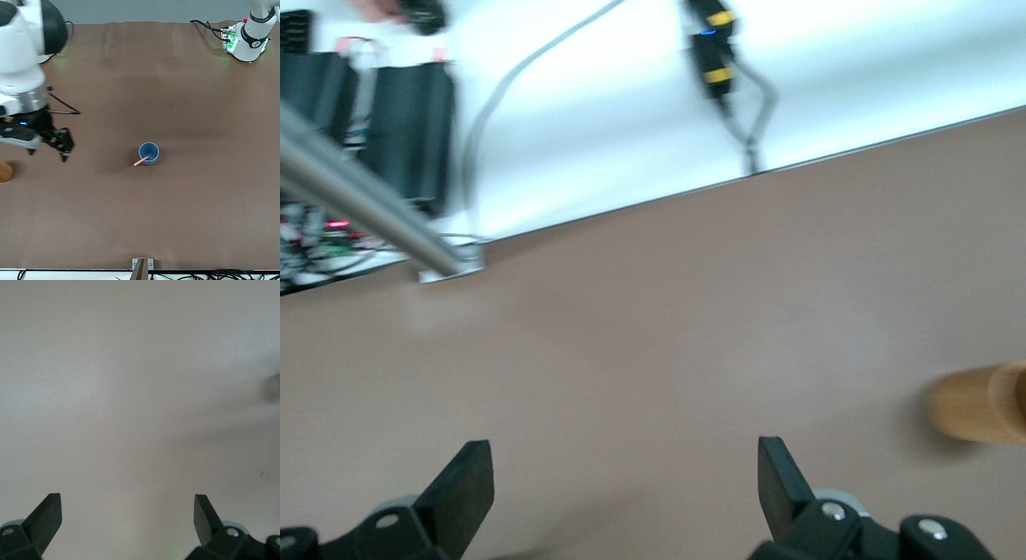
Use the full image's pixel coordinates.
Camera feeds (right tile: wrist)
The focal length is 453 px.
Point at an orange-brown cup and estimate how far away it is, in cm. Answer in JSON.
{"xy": [986, 401], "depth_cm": 44.5}
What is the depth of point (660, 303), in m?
0.61
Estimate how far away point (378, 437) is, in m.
0.58
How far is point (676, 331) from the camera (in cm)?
59.8
